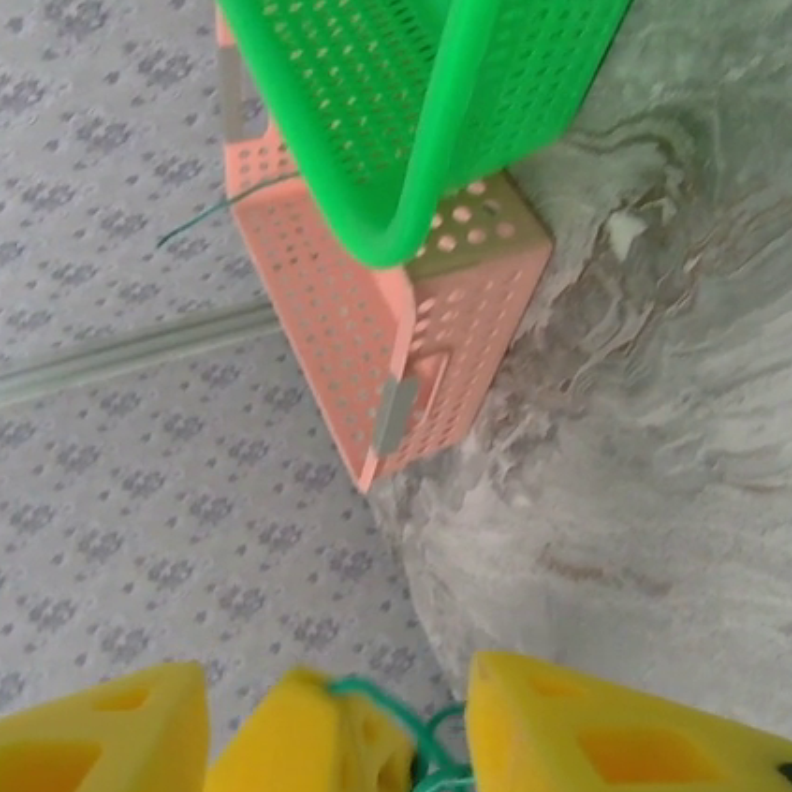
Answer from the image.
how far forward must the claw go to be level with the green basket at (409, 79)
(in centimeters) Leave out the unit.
32.0
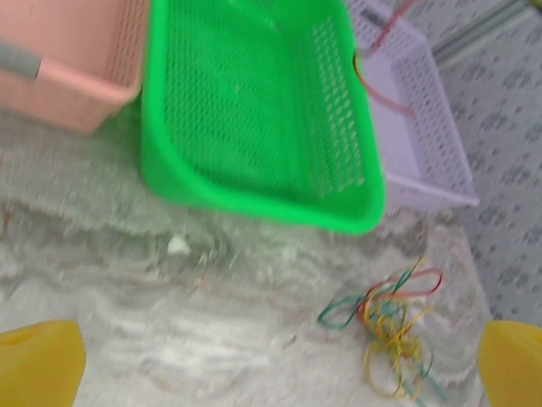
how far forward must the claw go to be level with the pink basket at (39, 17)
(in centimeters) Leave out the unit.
31.5
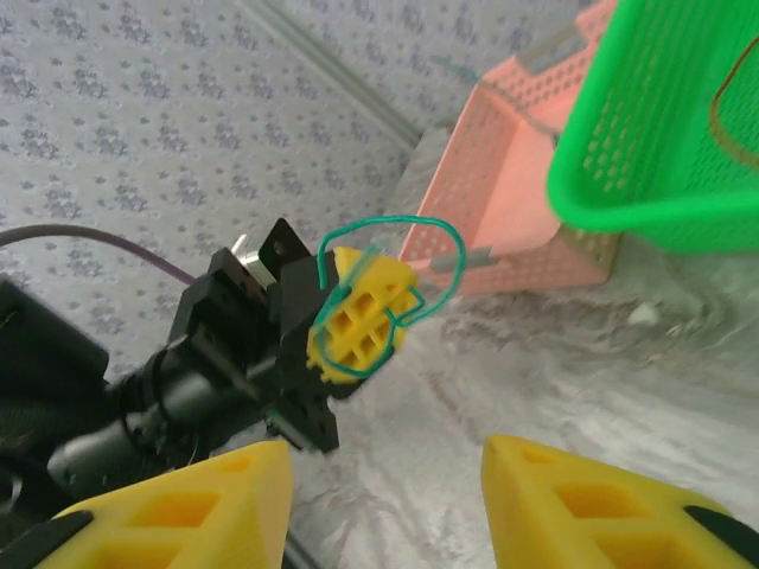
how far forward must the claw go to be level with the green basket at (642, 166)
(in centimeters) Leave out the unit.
30.3
